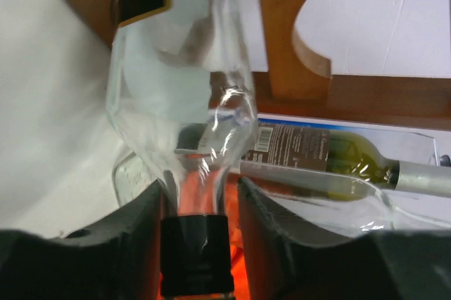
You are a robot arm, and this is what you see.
- A stop to keep the wine bottle at pixel (335, 151) from being shoved away by the gripper should go on which side of the wine bottle at pixel (335, 151), left or right, in the camera's view?
(A) right
(B) left
- A
- If the black cap at pixel (195, 234) were moved to the other side of the wine bottle at pixel (335, 151), which way would it travel in the picture, left or right?
(A) right
(B) left
- A
- If a function returns true when its first argument is nearer the camera, does `check(the black cap at pixel (195, 234), the wine bottle at pixel (335, 151))` return true?
(A) no
(B) yes
- B
